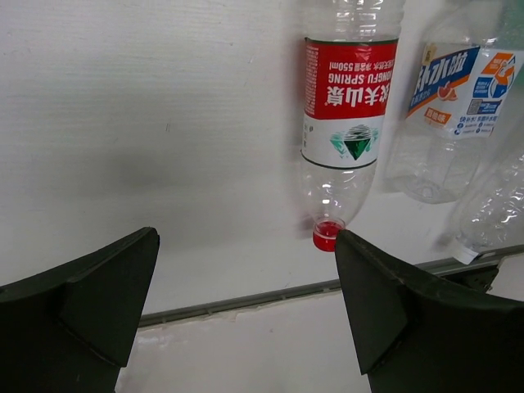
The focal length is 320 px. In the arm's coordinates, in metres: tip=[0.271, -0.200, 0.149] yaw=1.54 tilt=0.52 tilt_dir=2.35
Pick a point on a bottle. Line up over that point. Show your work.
Bottle: pixel (352, 34)
Going straight down, the gripper lands at: (188, 142)
Gap right in the image ≈ 0.112 m
Gap up in the image ≈ 0.077 m
Image right, in the arm's axes = (cos(yaw), sin(yaw)) = (cos(1.54), sin(1.54)) = (0.031, 1.000)
Image up, in the arm's axes = (-sin(yaw), cos(yaw)) = (-1.000, 0.031)
Move = gap right × image right + gap up × image up = 0.112 × (0.031, 1.000) + 0.077 × (-1.000, 0.031) = (-0.074, 0.114) m
New position = tip + move = (0.271, -0.200) + (-0.074, 0.114) = (0.197, -0.086) m
Length of the move = √((-0.074)² + 0.114²) = 0.136 m
Lined up already (within 0.02 m)? 0.136 ≥ 0.02, so no
